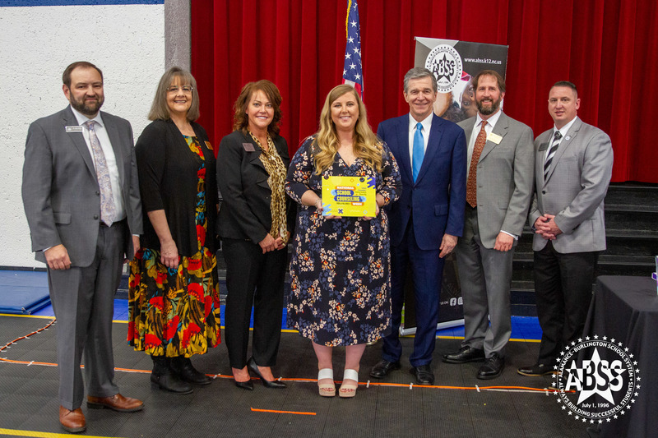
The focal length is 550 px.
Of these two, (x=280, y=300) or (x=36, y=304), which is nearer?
(x=280, y=300)

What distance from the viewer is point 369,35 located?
17.6 ft

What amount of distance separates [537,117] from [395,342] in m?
3.17

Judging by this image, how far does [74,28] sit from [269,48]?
6.19 ft

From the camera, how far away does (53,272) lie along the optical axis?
253cm

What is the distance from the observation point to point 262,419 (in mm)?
2711

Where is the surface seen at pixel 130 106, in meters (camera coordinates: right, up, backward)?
(-1.93, 1.09, -5.36)

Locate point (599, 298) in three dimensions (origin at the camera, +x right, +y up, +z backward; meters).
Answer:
(1.28, -0.38, -2.62)

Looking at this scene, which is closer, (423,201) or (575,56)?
(423,201)

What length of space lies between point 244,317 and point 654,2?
4763 millimetres

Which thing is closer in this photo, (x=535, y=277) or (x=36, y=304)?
(x=535, y=277)

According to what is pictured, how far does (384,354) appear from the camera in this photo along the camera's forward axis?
3322mm

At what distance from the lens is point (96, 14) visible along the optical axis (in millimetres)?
5312

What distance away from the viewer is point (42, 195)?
2.38m

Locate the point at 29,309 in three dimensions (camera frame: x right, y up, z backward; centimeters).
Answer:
(-236, -71, -435)

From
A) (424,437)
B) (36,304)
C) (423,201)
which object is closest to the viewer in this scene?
(424,437)

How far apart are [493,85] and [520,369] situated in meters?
1.69

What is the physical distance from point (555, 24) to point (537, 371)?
351 centimetres

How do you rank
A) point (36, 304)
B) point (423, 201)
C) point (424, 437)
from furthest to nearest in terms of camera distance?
point (36, 304) → point (423, 201) → point (424, 437)

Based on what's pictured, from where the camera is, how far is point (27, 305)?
4359 mm

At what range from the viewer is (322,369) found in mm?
3010

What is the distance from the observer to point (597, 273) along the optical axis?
4652 mm

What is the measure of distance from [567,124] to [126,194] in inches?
95.1
